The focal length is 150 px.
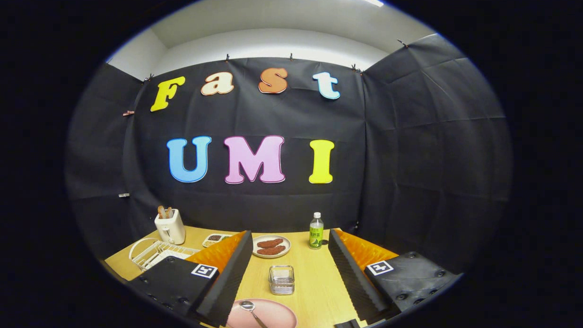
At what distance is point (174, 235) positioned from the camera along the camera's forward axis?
0.50m

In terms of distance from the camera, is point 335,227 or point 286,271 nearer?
point 286,271

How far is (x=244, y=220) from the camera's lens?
82.8 centimetres

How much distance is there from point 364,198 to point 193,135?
3.976 ft

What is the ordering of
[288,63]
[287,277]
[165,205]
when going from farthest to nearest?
1. [288,63]
2. [165,205]
3. [287,277]

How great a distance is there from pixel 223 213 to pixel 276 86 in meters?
0.96

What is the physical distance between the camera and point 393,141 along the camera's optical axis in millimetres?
780

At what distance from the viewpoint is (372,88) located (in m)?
0.89

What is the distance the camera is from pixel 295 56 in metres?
0.92

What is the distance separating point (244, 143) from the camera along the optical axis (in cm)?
83.7

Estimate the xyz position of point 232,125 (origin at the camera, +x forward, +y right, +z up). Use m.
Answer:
(0.829, -0.338, 0.255)

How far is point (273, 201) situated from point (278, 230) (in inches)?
8.79

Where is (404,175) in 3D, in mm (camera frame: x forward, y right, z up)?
(703, 633, -64)

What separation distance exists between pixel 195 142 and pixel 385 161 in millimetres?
1163

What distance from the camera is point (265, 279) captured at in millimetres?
388

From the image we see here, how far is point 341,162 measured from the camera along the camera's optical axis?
0.94 m

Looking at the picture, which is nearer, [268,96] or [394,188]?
[394,188]
